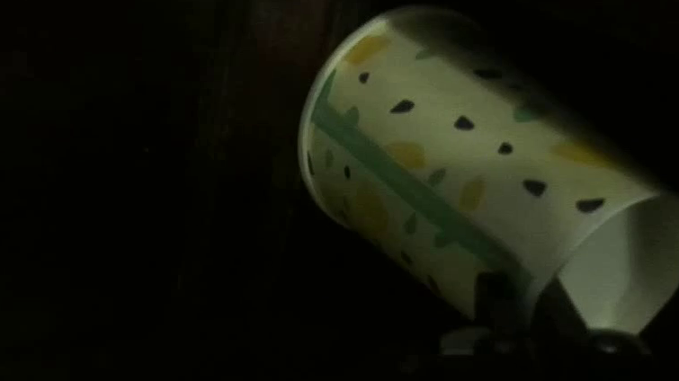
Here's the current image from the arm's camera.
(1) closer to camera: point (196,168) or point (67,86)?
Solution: point (67,86)
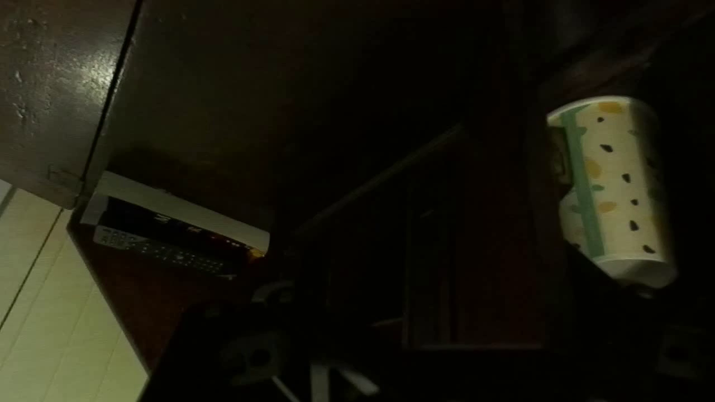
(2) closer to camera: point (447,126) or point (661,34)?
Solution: point (661,34)
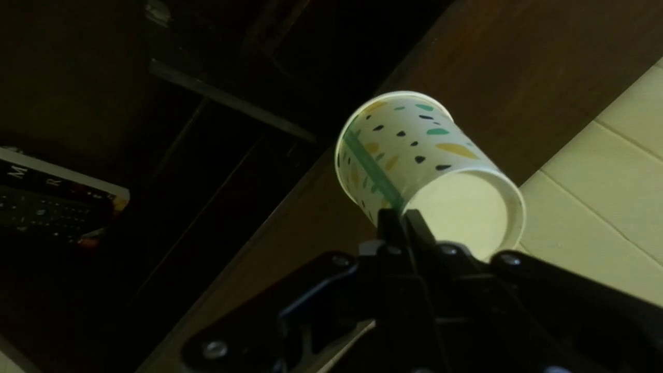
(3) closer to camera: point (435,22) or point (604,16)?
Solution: point (435,22)
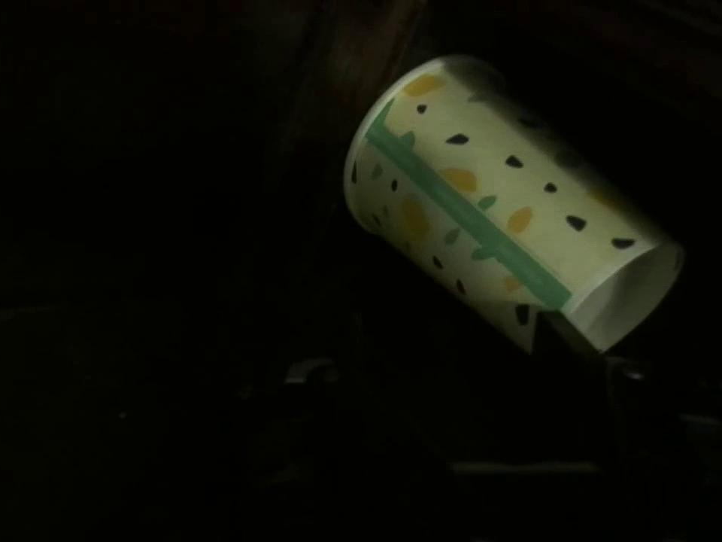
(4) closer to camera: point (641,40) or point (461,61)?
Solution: point (641,40)
